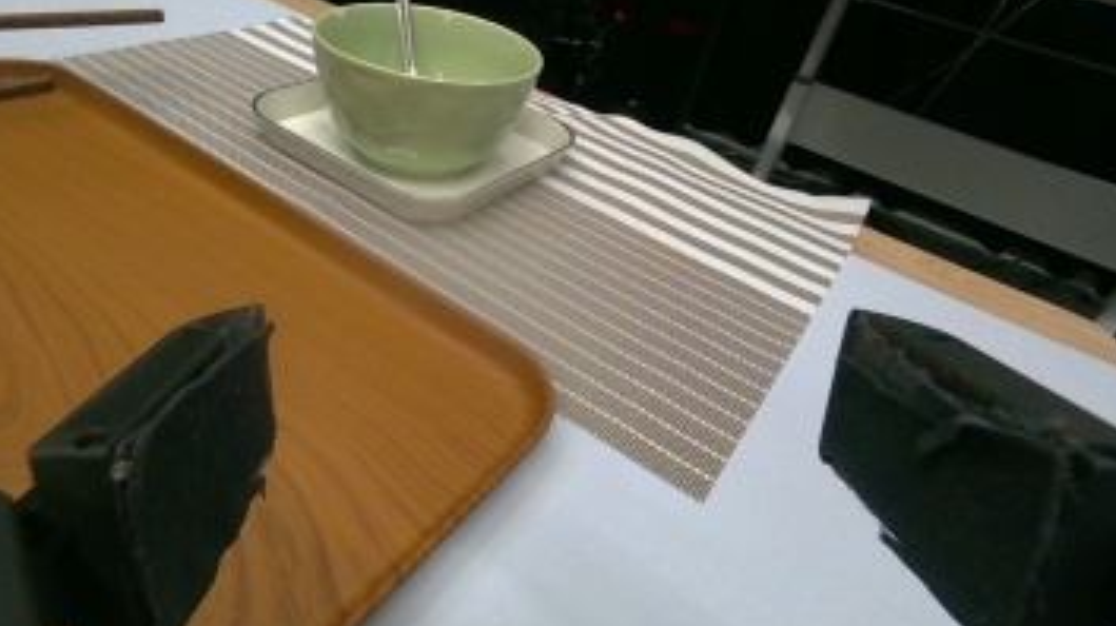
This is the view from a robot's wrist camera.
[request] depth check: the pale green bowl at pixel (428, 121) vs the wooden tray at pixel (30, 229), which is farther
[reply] the pale green bowl
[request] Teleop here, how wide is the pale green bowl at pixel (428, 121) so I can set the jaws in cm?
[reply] ~10.3 centimeters
